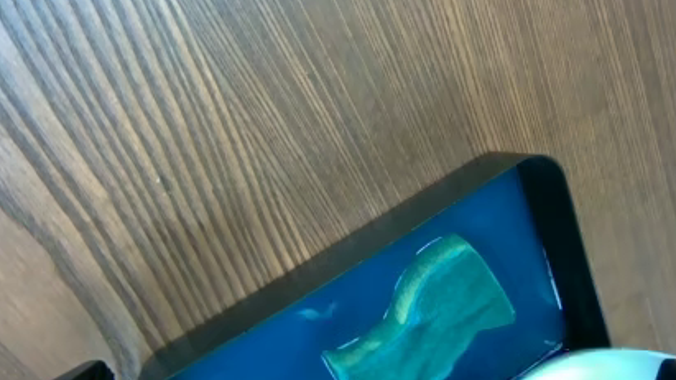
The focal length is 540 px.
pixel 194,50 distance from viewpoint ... 0.260 m.
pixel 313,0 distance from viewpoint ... 0.269 m.
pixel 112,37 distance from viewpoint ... 0.249 m.
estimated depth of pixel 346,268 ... 0.291 m.
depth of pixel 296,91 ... 0.279 m.
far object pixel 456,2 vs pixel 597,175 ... Pixel 597,175.
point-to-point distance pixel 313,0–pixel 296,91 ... 0.045 m.
